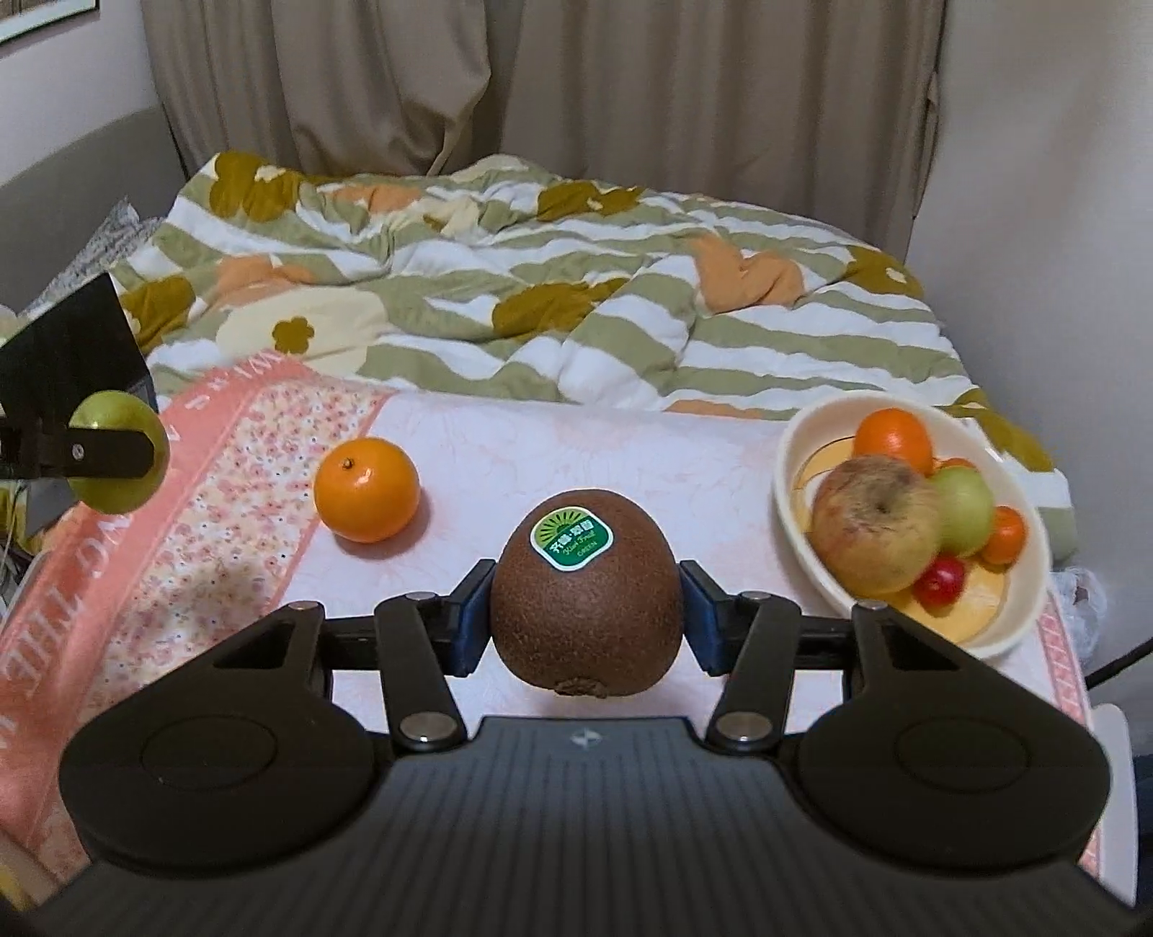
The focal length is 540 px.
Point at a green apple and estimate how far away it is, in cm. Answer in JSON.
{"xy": [966, 499], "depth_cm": 24.7}
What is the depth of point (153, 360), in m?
0.695
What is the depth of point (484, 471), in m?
0.321
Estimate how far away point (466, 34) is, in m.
0.936
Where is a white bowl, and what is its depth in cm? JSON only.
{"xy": [830, 421], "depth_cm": 33.1}
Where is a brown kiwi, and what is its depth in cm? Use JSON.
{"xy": [598, 629], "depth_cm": 10.8}
